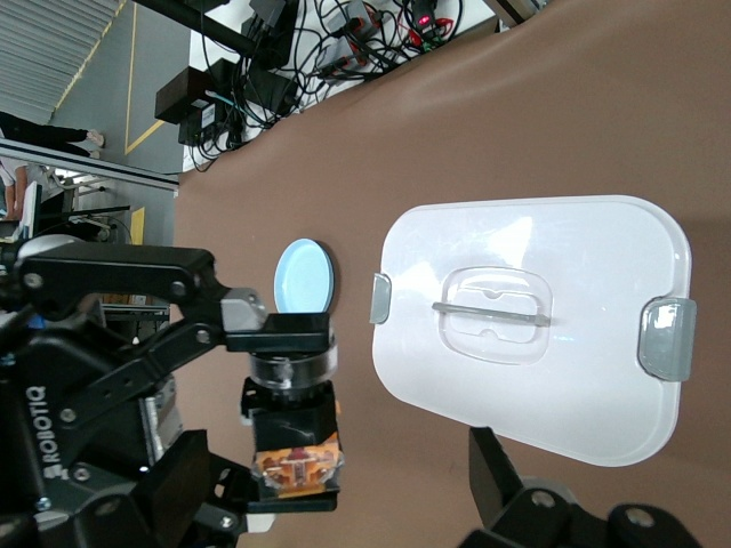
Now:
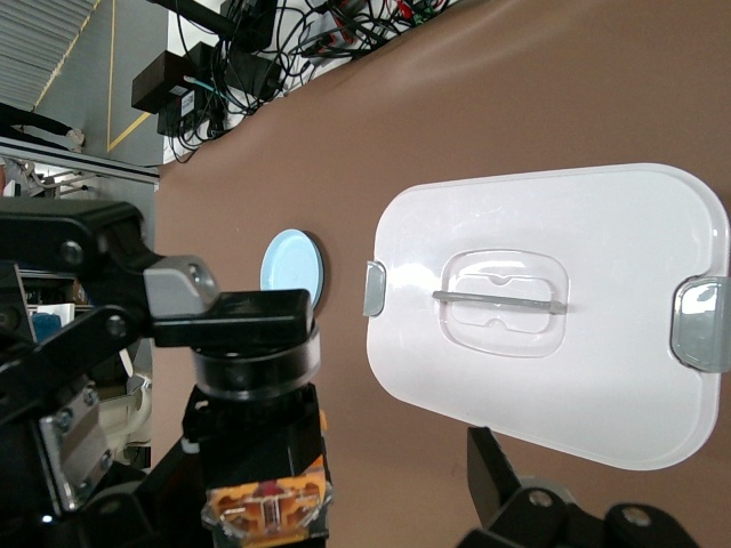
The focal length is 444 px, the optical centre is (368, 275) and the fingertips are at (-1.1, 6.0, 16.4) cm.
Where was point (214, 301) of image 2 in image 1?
[265, 321]
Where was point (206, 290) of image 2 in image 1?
[260, 313]
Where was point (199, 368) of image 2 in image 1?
[253, 366]
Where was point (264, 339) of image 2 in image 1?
[300, 348]
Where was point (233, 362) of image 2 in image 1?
[278, 363]
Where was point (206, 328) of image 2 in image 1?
[261, 339]
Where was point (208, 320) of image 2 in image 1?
[263, 334]
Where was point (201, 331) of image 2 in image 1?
[258, 342]
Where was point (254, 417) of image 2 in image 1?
[290, 402]
